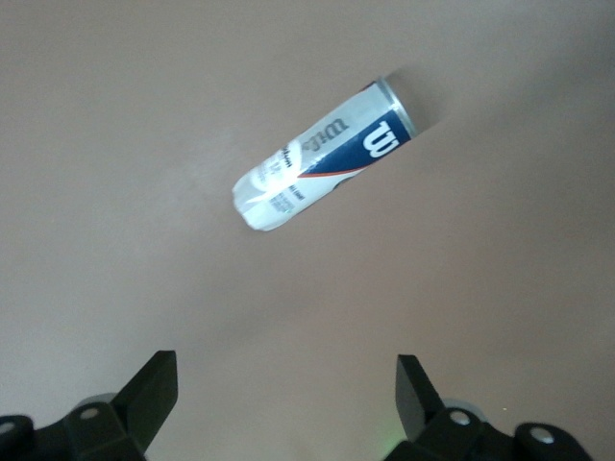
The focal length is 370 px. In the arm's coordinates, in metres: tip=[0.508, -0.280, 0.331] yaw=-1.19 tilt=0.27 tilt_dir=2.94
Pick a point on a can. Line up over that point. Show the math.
Can: at (370, 125)
Spot straight below the gripper: (340, 203)
Error right in the picture ~ 0.035 m
Error up in the picture ~ 0.099 m
Picture right, in the arm's axes = (cos(yaw), sin(yaw)) = (cos(-1.19), sin(-1.19)) = (0.372, -0.928)
Picture up, in the arm's axes = (-sin(yaw), cos(yaw)) = (0.928, 0.372)
Move = error right * picture right + error up * picture up = 0.035 * (0.372, -0.928) + 0.099 * (0.928, 0.372) = (0.105, 0.004) m
Target = tip + move = (0.508, -0.280) + (0.105, 0.004) = (0.613, -0.276) m
Distance to move = sqrt(0.105**2 + 0.004**2) = 0.105 m
Lined up to begin with (within 0.02 m)? 0.105 >= 0.02, so no
